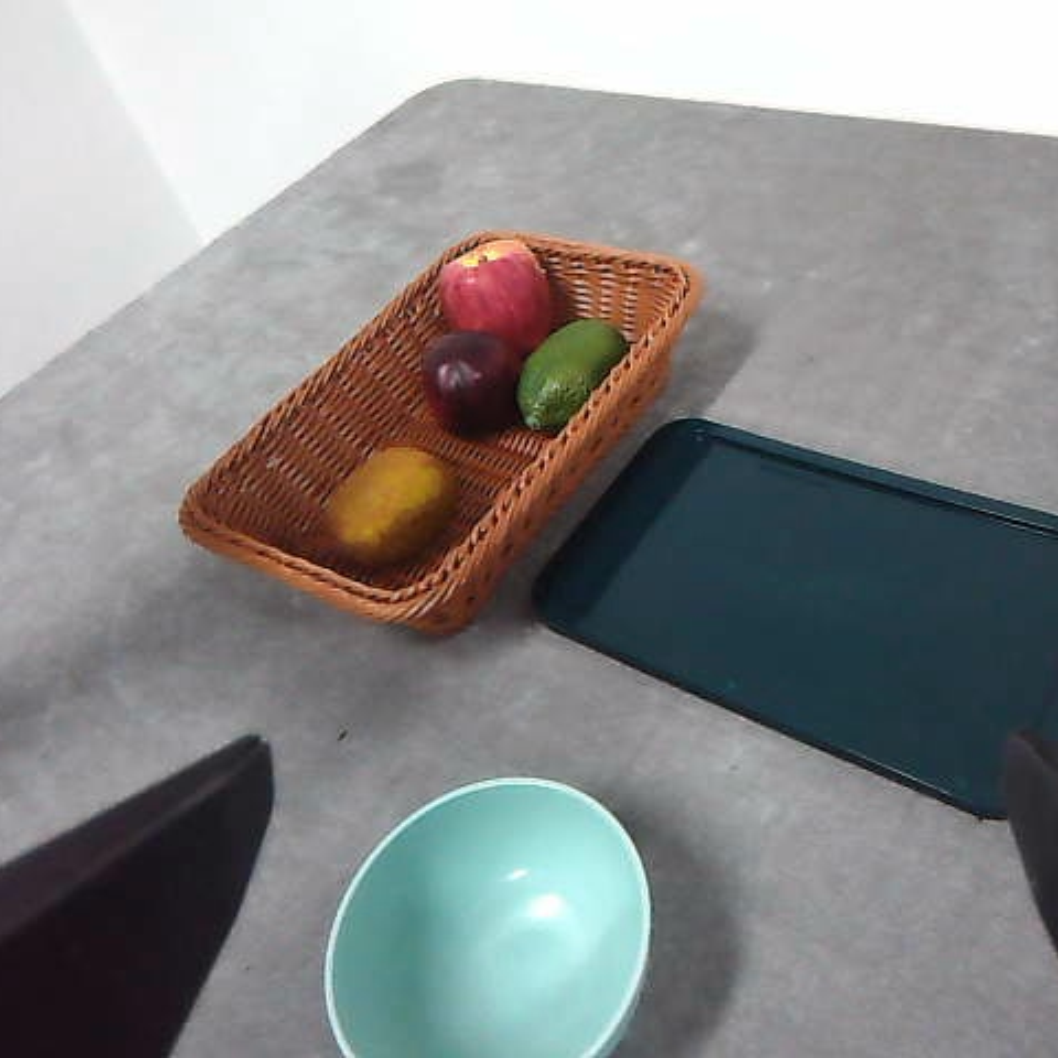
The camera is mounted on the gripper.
<question>How wide does the hand have to open to take the golden fruit? Answer in a sentence.</question>
<answer>A grasp on the golden fruit requires a jaw opening of about 71 mm.</answer>
<question>Between the wicker basket and the tray, which is nearer the lens? Answer in a sentence.</question>
<answer>When the tray and the wicker basket are compared by distance to the camera, the closer is the tray.</answer>
<question>Quick one: the golden fruit or the bowl, which is farther out from the camera? Answer in a sentence.</question>
<answer>Depth comparison of the bowl and the golden fruit: the farther is the golden fruit.</answer>
